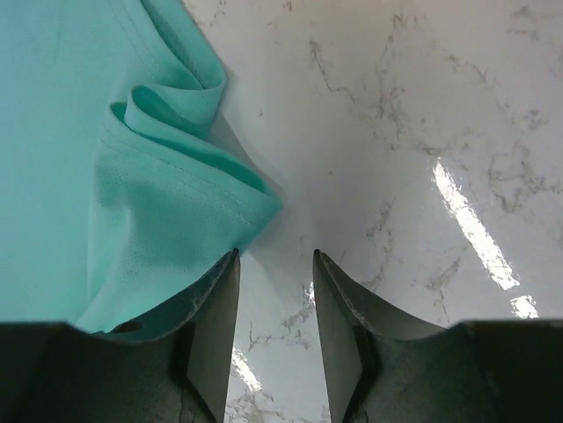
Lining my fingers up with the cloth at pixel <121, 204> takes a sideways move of 6.7 cm to the left.
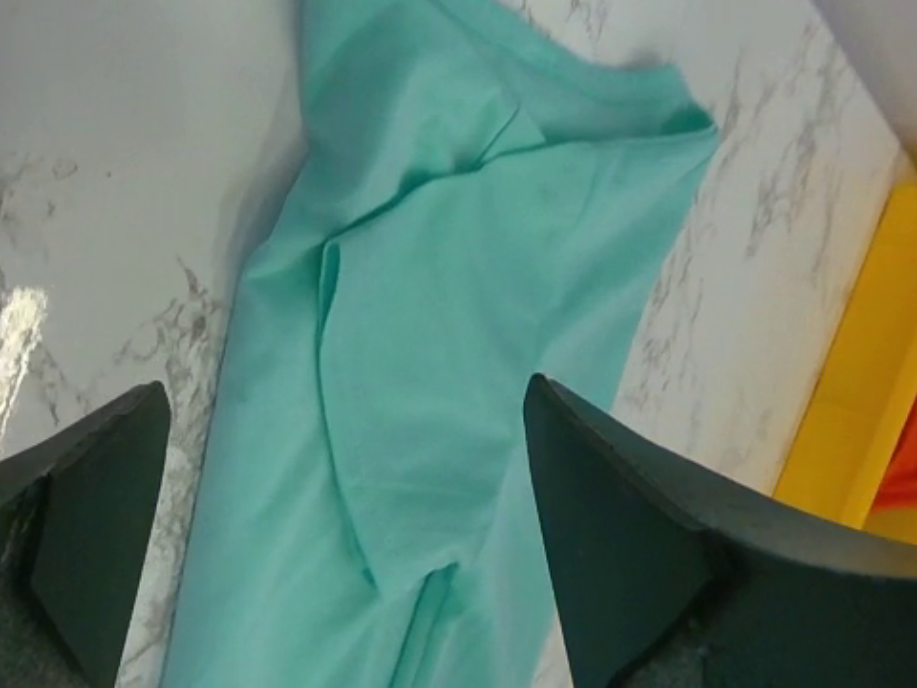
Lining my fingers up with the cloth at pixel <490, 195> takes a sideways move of 5.4 cm to the right.
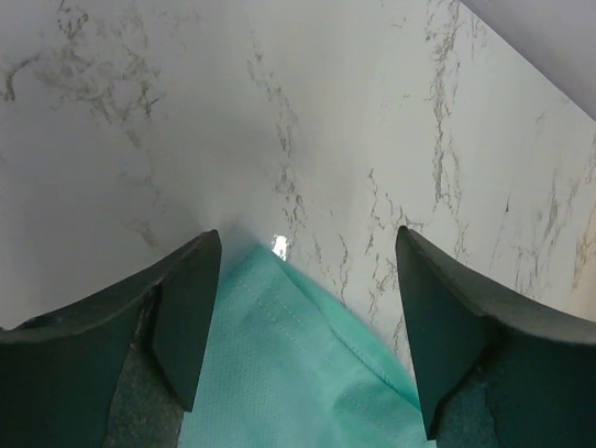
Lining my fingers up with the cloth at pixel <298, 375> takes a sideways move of 0.4 cm to the left.
